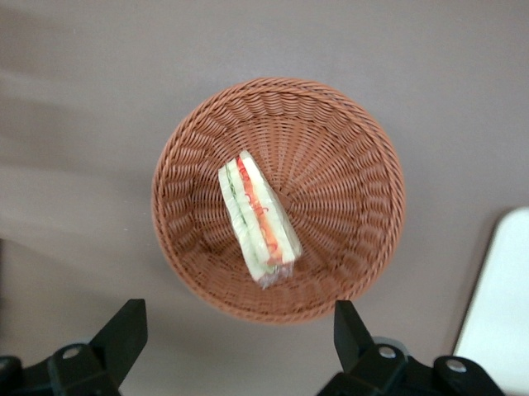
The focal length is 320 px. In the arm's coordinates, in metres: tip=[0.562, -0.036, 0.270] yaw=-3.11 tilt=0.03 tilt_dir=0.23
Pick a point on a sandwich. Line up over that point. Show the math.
Sandwich: pixel (258, 219)
Spot straight below the gripper: (258, 225)
Offset right in the picture ≈ 0.000 m
Offset up in the picture ≈ 0.006 m
Picture right, in the arm's axes = (cos(yaw), sin(yaw)) = (cos(-3.11), sin(-3.11)) = (-1.000, -0.032)
Picture up, in the arm's axes = (-sin(yaw), cos(yaw)) = (0.032, -1.000)
Move = offset right × picture right + offset up × picture up = 0.000 × (-1.000, -0.032) + 0.006 × (0.032, -1.000) = (0.000, -0.006) m
Goal = tip + move = (0.562, -0.036) + (0.000, -0.006) = (0.562, -0.042) m
Distance to move = √(0.000² + (-0.006)²) = 0.006 m
Lined up to begin with (within 0.02 m)? 0.006 < 0.02, so yes
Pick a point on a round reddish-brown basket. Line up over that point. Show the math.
Round reddish-brown basket: pixel (364, 139)
Spot straight below the gripper: (258, 225)
Offset right in the picture ≈ 0.119 m
Offset up in the picture ≈ 0.086 m
Picture right, in the arm's axes = (cos(yaw), sin(yaw)) = (cos(-3.11), sin(-3.11)) = (-1.000, -0.032)
Picture up, in the arm's axes = (-sin(yaw), cos(yaw)) = (0.032, -1.000)
Move = offset right × picture right + offset up × picture up = 0.119 × (-1.000, -0.032) + 0.086 × (0.032, -1.000) = (-0.116, -0.090) m
Goal = tip + move = (0.562, -0.036) + (-0.116, -0.090) = (0.446, -0.126) m
Distance to move = √((-0.116)² + (-0.090)²) = 0.147 m
Lined up to begin with (within 0.02 m)? 0.147 ≥ 0.02, so no
